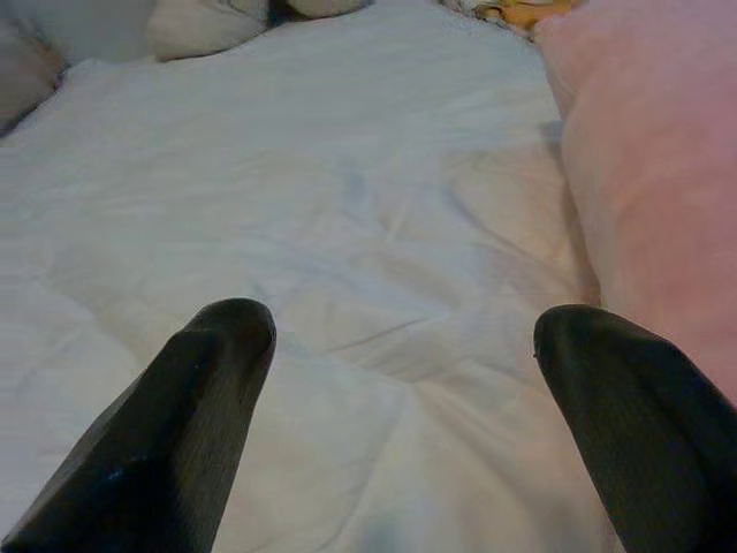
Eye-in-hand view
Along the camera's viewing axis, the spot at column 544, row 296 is 0.271 m out.
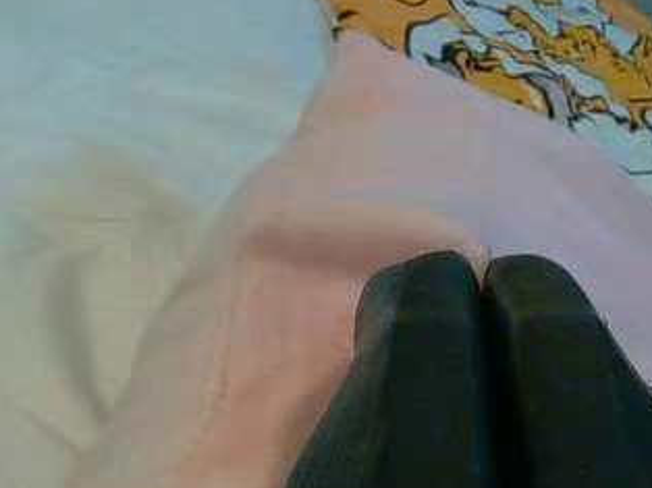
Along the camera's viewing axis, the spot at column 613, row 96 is 0.906 m out.
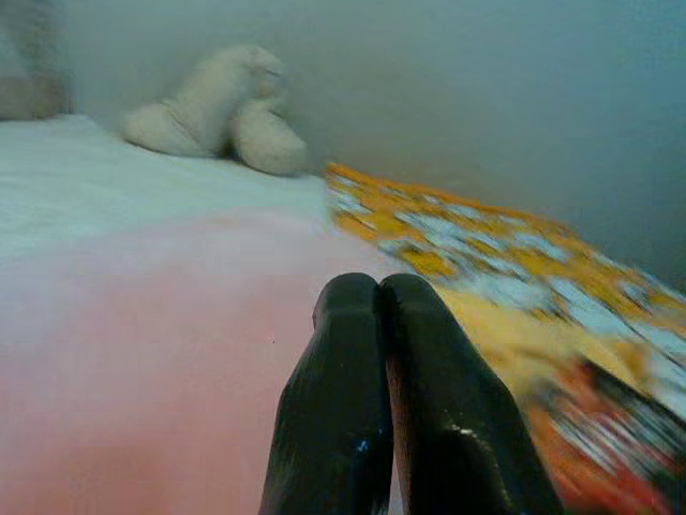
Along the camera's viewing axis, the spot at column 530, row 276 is 0.803 m out.
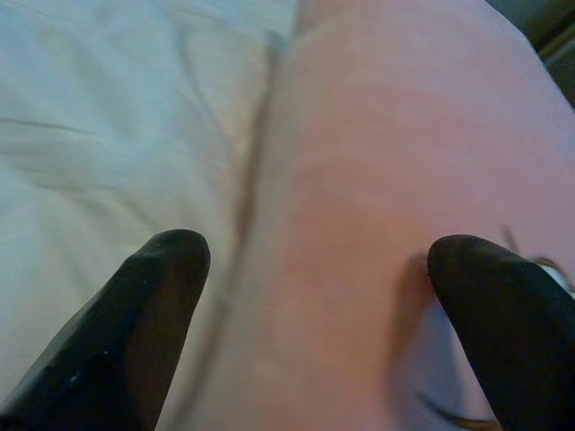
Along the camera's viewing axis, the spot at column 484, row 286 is 0.080 m out.
